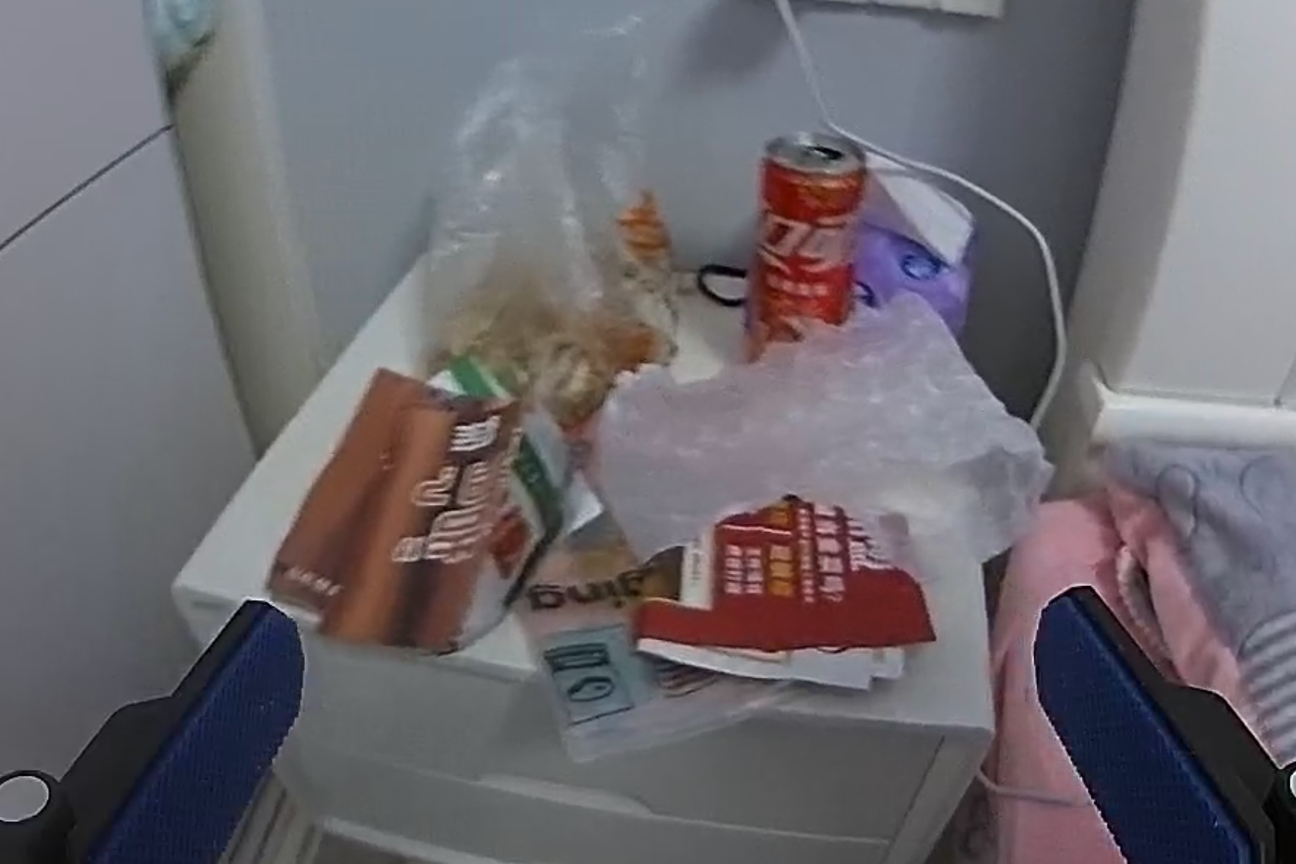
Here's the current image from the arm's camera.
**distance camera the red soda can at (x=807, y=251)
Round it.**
45 cm.

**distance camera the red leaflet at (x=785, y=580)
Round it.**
39 cm.

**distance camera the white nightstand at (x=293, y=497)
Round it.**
44 cm.

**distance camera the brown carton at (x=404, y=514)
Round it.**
41 cm.

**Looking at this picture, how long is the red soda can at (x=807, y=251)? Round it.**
11 cm.

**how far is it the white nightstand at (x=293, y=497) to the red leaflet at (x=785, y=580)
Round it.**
25 cm.

